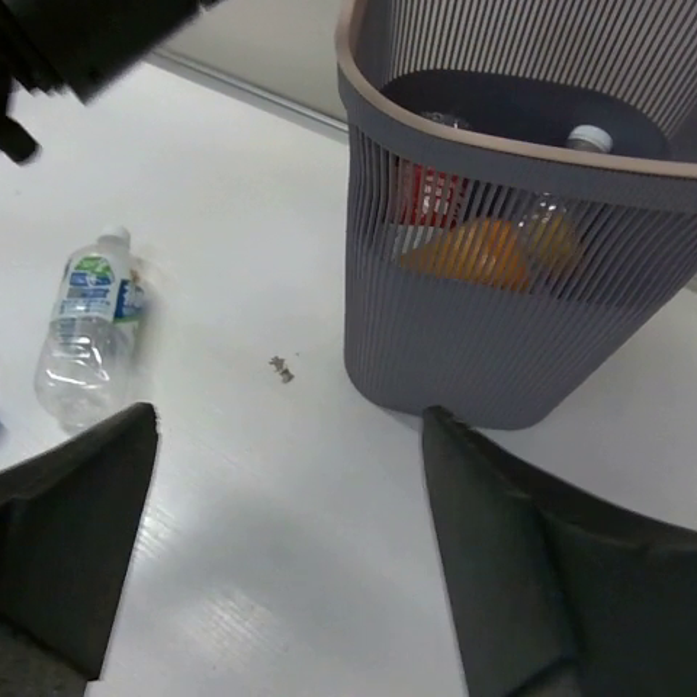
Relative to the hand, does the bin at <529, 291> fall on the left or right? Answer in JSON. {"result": "right"}
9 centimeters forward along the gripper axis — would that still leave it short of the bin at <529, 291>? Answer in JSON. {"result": true}
